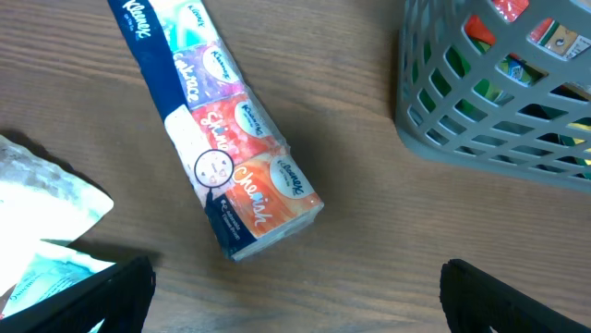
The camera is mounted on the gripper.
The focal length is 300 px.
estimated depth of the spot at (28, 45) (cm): 28.6
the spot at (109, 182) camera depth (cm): 24.8
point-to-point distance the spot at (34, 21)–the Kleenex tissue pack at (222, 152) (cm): 26.6
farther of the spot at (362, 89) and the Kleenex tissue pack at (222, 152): spot at (362, 89)
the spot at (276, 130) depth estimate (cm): 23.3
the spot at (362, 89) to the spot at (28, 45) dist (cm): 33.2
